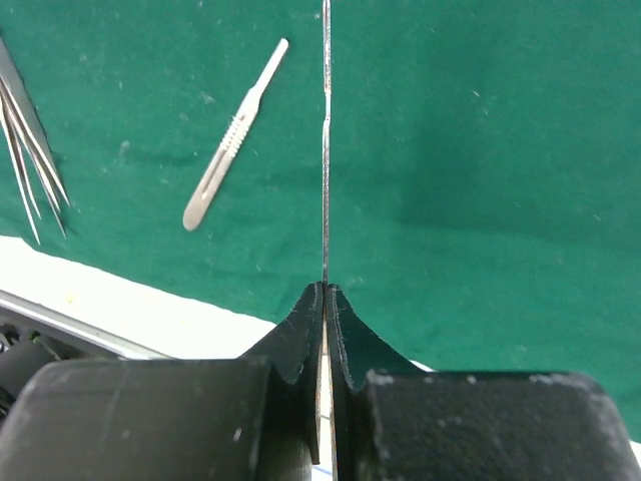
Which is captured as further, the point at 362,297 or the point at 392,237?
the point at 362,297

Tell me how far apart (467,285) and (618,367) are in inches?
3.14

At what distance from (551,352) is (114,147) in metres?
0.27

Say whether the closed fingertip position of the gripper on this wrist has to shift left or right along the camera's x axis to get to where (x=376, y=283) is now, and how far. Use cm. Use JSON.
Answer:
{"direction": "right", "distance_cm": 2.7}

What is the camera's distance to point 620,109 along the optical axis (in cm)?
13.5

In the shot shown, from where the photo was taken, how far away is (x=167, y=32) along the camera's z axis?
187 mm

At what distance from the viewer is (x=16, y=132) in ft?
0.86

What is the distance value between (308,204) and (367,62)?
0.244 ft

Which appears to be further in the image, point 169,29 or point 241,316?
point 241,316

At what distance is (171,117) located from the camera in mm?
213

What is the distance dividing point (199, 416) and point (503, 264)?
17.4 cm

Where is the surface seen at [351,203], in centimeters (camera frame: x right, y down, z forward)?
(1.1, -2.1, 19.5)

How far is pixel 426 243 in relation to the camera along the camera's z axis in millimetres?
189

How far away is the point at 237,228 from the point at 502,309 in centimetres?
15.1

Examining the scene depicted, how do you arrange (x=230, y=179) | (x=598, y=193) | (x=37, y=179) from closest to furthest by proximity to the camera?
(x=598, y=193)
(x=230, y=179)
(x=37, y=179)

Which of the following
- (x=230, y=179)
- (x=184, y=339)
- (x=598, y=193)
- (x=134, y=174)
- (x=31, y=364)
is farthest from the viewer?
(x=31, y=364)

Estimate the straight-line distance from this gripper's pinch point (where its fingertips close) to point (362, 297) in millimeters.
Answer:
75

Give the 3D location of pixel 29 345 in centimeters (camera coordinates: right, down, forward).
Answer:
(-31.8, 10.5, 41.4)

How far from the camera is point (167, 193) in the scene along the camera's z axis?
0.799ft

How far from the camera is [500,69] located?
0.14 meters

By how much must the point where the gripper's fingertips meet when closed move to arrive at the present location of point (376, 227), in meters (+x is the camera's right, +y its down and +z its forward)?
(0.025, -0.027, 0.046)

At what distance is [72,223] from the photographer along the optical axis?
30.0 cm

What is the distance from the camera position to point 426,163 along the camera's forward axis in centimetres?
17.1

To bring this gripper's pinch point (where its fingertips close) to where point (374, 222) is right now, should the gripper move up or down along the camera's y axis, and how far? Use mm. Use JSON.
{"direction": "up", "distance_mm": 30}

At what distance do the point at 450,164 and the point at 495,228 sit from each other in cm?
3.5

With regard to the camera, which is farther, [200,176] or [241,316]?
[241,316]

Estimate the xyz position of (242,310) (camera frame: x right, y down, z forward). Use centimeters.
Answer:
(-5.8, 4.3, 26.7)
